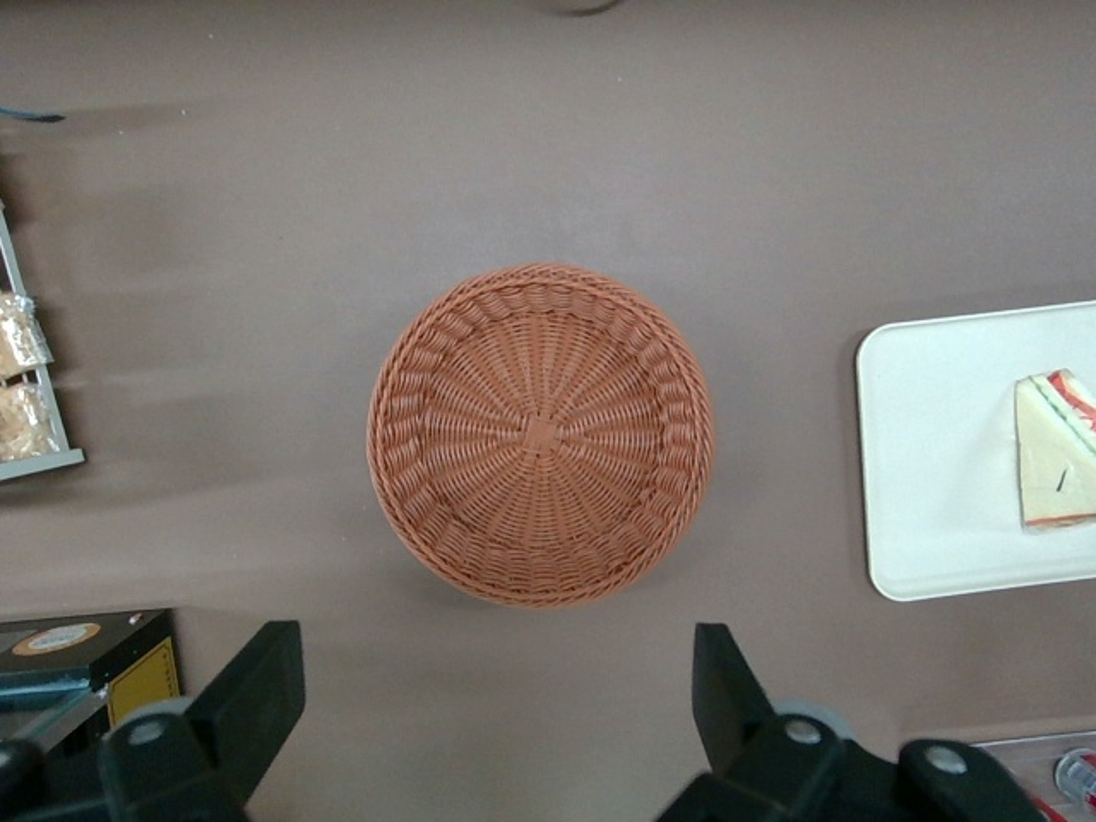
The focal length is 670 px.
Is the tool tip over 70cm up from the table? No
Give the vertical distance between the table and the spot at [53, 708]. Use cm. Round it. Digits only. 15
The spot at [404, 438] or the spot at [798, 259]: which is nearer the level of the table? spot at [798, 259]
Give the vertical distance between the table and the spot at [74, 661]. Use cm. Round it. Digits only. 11
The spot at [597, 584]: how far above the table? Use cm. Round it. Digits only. 5
